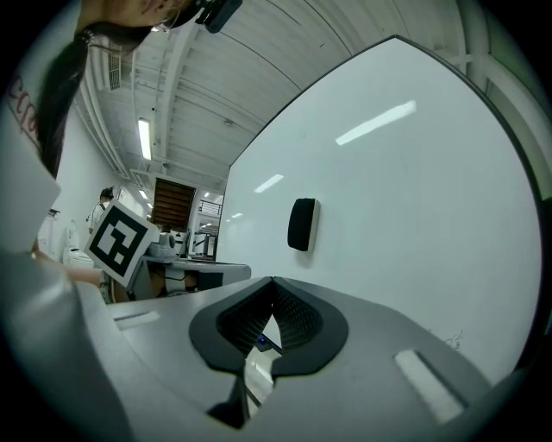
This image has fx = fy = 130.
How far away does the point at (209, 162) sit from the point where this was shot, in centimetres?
245.3
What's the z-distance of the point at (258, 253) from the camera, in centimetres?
41.0
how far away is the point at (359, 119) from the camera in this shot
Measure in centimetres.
20.4
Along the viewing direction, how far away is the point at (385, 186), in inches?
6.6
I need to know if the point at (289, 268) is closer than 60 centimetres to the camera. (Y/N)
Y
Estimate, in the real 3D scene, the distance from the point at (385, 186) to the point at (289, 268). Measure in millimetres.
258
